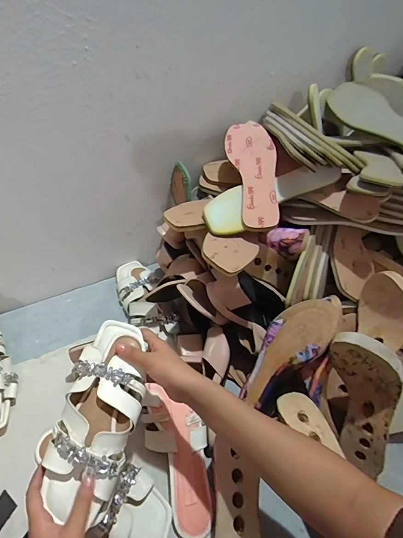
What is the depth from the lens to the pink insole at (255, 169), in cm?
57.6
